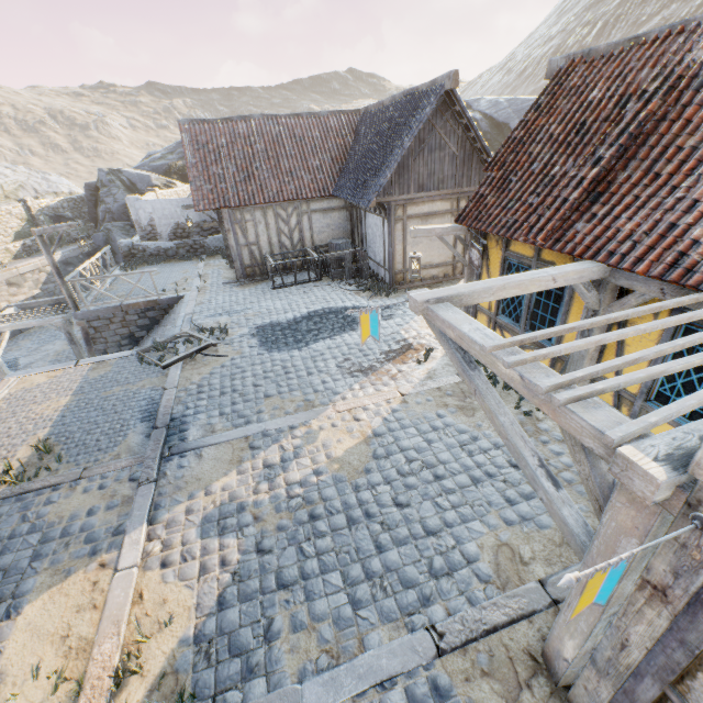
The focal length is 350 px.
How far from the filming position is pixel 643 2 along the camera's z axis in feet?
223

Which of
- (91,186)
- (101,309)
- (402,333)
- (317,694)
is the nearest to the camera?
(317,694)

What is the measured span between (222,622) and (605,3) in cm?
12078

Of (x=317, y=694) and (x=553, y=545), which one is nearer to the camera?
(x=317, y=694)

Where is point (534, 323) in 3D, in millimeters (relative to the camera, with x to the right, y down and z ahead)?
(3547, -543, 6816)

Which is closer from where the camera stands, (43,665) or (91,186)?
(43,665)

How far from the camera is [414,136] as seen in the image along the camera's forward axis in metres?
10.1

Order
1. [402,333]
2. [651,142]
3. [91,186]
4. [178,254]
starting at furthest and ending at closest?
[91,186], [178,254], [402,333], [651,142]

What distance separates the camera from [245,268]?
1483 cm

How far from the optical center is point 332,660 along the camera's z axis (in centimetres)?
363

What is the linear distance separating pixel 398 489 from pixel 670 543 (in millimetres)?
3700

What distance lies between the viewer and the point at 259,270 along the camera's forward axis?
49.4 ft

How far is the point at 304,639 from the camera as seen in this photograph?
3801 millimetres

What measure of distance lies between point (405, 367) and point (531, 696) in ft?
18.9

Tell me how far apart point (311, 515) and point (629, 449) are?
418 centimetres

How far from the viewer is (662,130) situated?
5.04 meters

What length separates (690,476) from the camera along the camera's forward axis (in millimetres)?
1892

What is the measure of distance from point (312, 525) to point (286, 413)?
103 inches

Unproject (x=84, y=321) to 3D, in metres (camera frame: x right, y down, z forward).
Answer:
(-10.09, -1.14, 13.27)

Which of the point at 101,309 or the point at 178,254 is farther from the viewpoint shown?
the point at 178,254

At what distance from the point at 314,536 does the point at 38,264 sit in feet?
85.5

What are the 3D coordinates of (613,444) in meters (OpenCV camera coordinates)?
(1.57, 0.56, 2.11)

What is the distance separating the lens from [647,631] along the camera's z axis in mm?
2252
